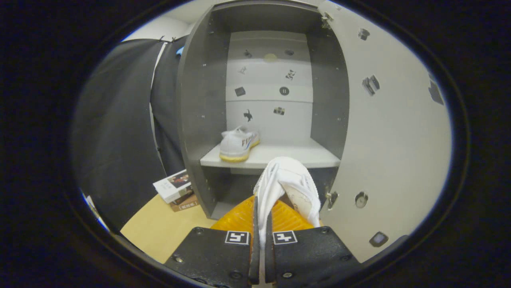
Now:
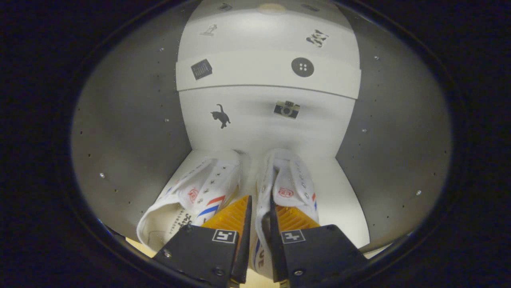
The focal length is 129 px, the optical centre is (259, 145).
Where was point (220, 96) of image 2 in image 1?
[248, 105]
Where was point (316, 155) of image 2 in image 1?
[298, 135]
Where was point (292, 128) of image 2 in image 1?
[282, 119]
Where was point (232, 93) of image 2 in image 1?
[254, 104]
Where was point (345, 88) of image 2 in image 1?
[305, 98]
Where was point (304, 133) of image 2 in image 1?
[288, 122]
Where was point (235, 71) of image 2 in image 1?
[255, 94]
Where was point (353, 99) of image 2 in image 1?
[311, 103]
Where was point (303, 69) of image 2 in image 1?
[284, 92]
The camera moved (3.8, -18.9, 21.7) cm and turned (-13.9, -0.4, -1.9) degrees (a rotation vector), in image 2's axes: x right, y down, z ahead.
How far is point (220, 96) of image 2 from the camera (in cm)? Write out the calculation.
Match in image 1: (248, 105)
Lens distortion: too large to triangulate
Depth by eye ~ 20.5 cm
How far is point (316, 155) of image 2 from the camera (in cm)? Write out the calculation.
Match in image 1: (298, 135)
Lens distortion: too large to triangulate
Depth by eye ~ 26.5 cm
